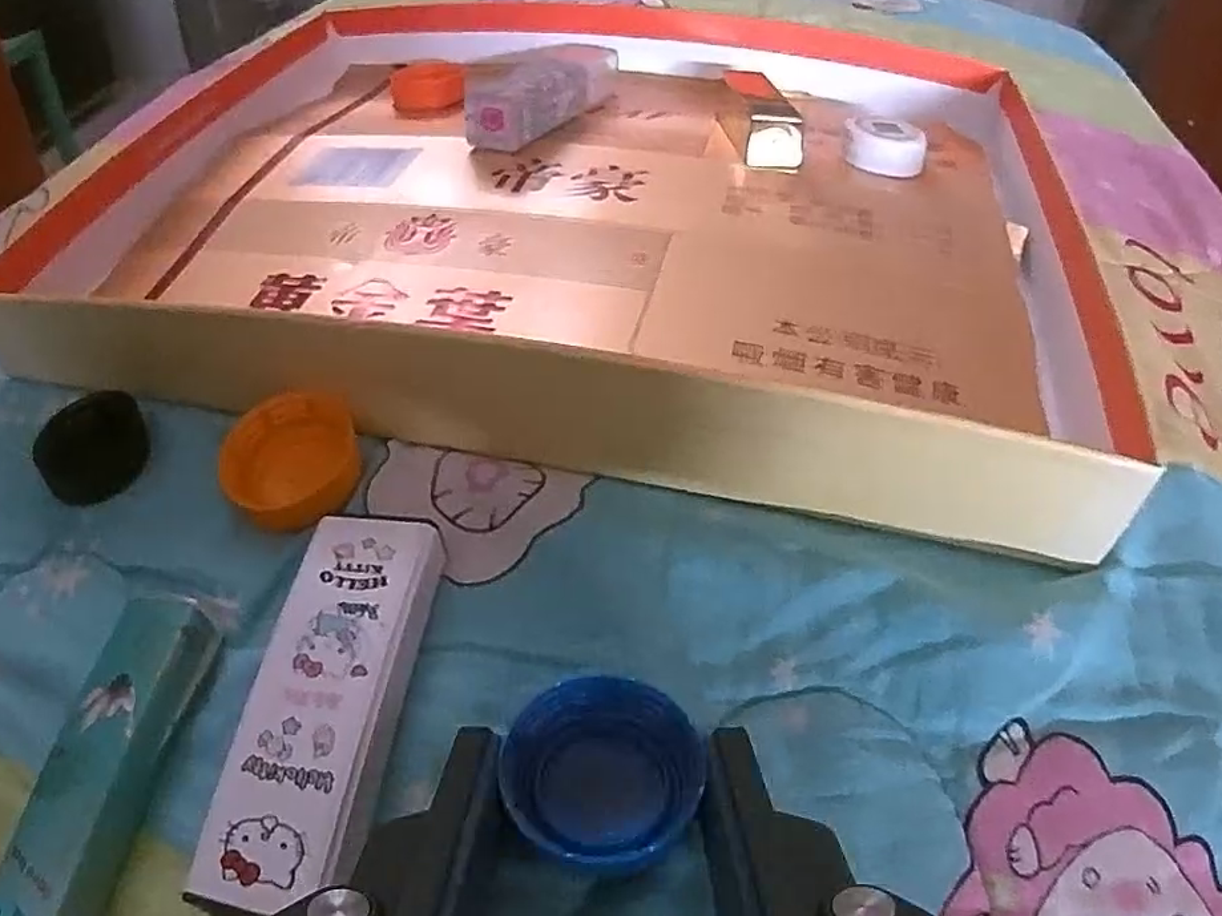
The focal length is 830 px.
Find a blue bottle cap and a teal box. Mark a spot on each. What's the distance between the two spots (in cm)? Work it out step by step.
Blue bottle cap: pixel (597, 766), depth ≈ 12.1 cm
Teal box: pixel (65, 856), depth ≈ 10.8 cm
Difference in the image plane ≈ 9.1 cm
Depth difference = 12.1 − 10.8 = 1.3 cm
Straight-line distance = √(difference in the image plane² + depth difference²) = √(9.1² + 1.3²) = 9.2 cm
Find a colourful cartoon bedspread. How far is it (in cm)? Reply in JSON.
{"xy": [1204, 747], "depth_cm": 12.8}
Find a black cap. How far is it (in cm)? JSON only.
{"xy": [95, 442], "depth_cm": 16.8}
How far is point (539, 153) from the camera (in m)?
0.249
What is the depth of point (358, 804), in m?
0.120
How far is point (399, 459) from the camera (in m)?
0.172
